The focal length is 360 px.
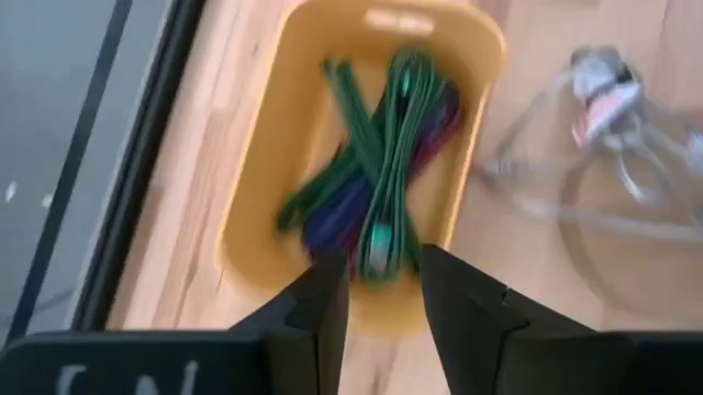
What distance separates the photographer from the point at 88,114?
1.27 metres

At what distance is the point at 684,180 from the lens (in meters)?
0.22

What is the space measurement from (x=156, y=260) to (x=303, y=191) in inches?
6.02

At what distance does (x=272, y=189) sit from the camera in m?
0.25

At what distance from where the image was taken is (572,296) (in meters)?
0.25

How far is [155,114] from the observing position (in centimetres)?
31.2

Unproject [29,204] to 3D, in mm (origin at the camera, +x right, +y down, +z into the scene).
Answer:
(-1184, 14, 1279)

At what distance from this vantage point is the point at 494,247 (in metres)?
0.26

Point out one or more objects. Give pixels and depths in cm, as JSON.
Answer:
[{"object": "yellow bin", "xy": [261, 166], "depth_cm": 23.3}]

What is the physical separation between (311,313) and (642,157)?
254 mm

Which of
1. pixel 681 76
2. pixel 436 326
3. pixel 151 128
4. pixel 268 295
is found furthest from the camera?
pixel 151 128

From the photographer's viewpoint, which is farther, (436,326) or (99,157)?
(99,157)

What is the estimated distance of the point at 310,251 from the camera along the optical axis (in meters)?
0.26

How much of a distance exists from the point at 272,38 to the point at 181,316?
0.25 metres

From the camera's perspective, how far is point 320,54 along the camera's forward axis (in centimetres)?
26.5

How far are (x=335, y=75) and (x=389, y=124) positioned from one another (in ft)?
0.17

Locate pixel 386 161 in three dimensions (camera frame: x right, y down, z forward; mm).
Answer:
(21, -27, 243)

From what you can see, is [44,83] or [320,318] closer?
[320,318]
